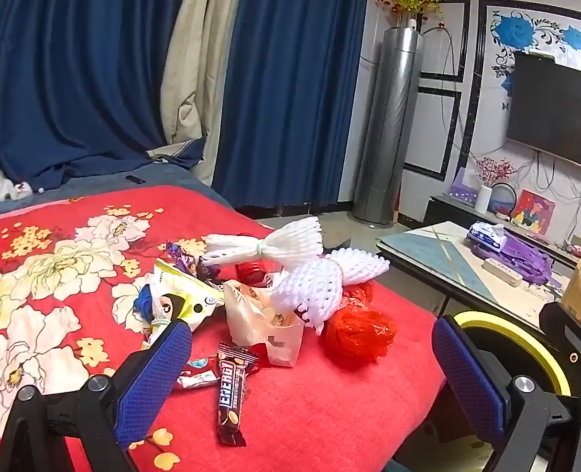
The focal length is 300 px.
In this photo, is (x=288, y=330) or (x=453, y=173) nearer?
(x=288, y=330)

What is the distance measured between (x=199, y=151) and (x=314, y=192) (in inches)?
44.39

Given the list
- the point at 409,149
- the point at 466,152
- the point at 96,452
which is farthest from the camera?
the point at 409,149

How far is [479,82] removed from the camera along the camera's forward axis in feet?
5.995

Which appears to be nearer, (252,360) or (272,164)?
(252,360)

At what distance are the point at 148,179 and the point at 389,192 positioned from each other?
1970 mm

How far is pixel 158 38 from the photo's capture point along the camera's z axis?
1286mm

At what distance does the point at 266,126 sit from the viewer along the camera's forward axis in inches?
77.53

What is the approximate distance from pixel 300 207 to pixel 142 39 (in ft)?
5.857

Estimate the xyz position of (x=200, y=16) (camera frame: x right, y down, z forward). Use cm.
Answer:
(-55.6, -130.4, 133.6)

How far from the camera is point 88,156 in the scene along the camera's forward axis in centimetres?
126.6

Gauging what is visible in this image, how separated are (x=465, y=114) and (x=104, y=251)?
258.7cm

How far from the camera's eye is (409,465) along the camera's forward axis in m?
0.379

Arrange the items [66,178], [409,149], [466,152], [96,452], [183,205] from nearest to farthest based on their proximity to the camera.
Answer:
[96,452] → [183,205] → [66,178] → [466,152] → [409,149]

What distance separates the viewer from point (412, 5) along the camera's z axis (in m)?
1.922

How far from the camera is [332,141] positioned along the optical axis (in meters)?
2.285

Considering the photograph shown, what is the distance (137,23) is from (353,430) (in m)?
1.908

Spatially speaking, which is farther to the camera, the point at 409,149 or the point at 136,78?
the point at 409,149

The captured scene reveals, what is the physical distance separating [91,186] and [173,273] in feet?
3.698

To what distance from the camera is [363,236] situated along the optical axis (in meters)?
2.250

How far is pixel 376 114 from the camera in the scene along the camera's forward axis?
230.8cm

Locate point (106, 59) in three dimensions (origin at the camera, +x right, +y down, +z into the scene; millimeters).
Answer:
(-1048, -988, 1191)

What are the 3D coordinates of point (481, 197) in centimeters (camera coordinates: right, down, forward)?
(136.6, -28.9, 178.9)
